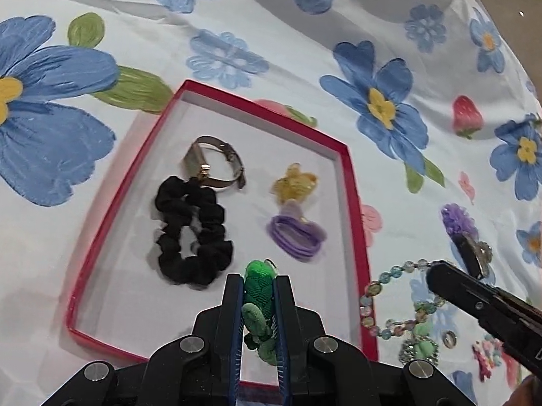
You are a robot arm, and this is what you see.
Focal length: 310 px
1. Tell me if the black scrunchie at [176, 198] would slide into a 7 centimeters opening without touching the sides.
Yes
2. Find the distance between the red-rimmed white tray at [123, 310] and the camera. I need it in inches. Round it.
7 inches
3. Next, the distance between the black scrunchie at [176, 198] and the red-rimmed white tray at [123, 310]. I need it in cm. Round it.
9 centimeters
